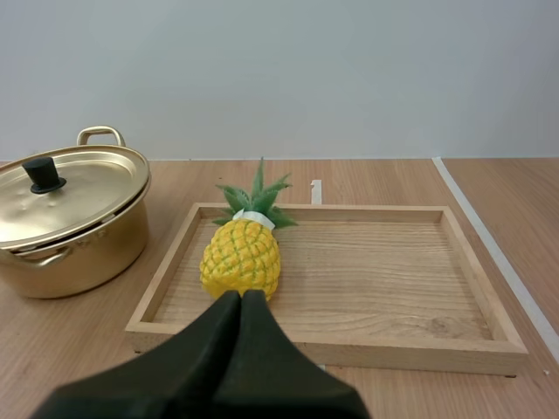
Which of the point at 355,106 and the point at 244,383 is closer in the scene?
the point at 244,383

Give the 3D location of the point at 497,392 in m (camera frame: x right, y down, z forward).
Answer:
(0.135, 0.113, 0.210)

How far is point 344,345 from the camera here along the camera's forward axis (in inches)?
8.54

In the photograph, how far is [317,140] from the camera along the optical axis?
1.546 feet

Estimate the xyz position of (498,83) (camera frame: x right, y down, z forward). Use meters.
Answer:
(0.264, -0.158, 0.408)

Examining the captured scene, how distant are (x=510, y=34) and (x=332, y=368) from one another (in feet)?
1.334

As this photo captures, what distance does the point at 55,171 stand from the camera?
29.1 cm

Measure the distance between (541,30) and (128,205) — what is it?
46.7 centimetres

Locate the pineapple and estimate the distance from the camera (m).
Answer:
[242,257], 0.231 m

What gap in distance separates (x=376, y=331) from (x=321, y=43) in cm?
32.6

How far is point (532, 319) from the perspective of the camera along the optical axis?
25.1cm

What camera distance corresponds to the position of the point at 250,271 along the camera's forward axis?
22.9 centimetres

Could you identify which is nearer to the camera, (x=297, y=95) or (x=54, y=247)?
(x=54, y=247)

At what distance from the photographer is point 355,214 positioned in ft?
1.118

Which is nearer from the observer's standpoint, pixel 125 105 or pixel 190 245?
pixel 190 245

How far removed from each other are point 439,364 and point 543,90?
0.380 meters

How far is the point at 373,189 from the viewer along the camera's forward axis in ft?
1.347

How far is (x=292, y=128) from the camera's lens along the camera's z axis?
1.523ft
